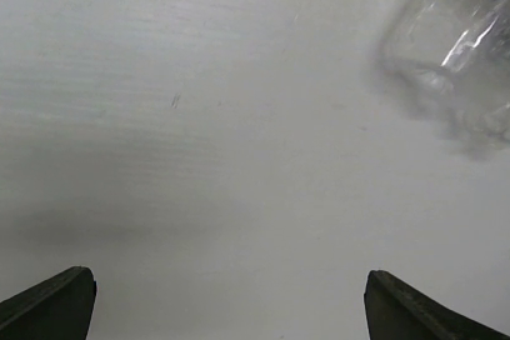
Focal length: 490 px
1. Looking at this frame, how far are the fingertips from the white-capped bottle seen at (485, 16), in centimeters? Number only.
22.6
